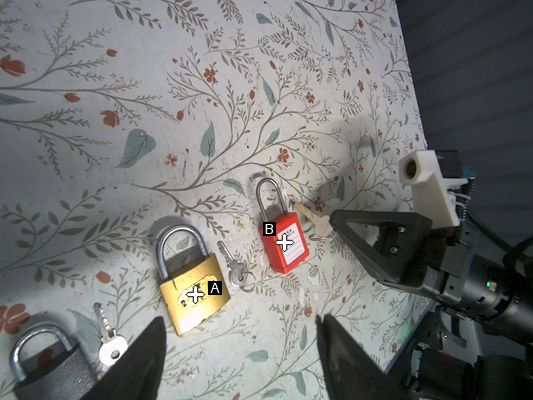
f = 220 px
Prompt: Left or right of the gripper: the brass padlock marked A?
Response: Left

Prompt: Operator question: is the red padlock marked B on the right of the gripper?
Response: Yes

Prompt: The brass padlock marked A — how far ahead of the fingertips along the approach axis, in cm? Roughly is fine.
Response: 6 centimetres

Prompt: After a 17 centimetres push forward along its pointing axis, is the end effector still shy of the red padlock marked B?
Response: No

